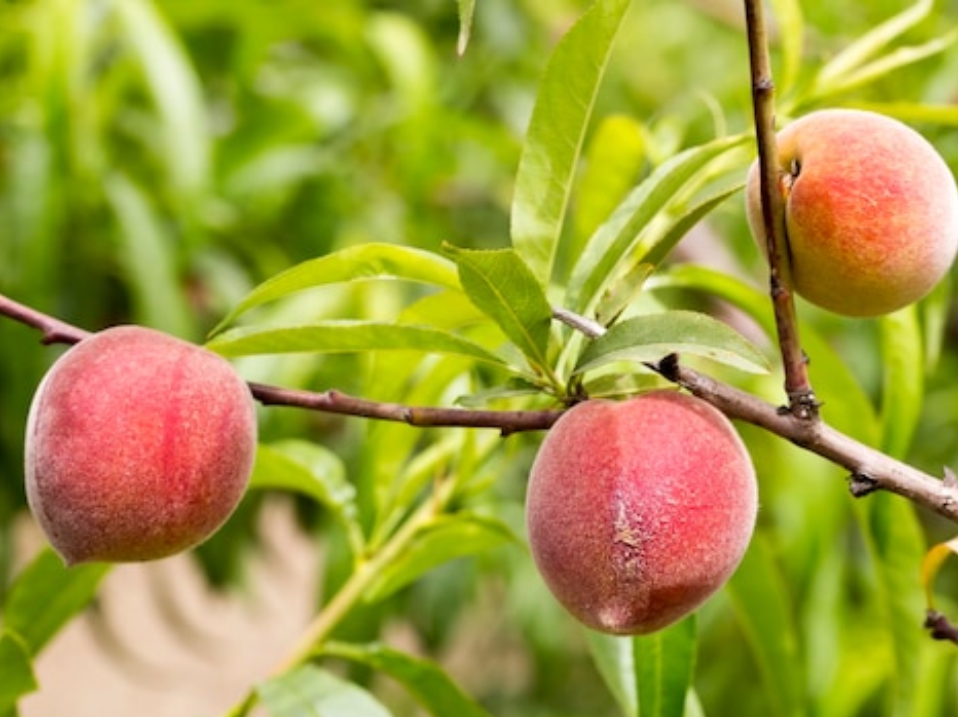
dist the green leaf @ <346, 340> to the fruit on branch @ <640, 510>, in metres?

0.106 m

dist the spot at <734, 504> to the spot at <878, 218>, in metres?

0.086 m

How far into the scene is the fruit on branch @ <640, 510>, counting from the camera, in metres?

0.604 m

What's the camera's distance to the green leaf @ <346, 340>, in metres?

0.658 m

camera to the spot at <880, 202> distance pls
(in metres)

0.631 m

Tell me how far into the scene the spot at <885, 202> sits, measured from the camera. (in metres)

0.632 m

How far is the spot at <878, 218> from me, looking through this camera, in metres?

0.630 m

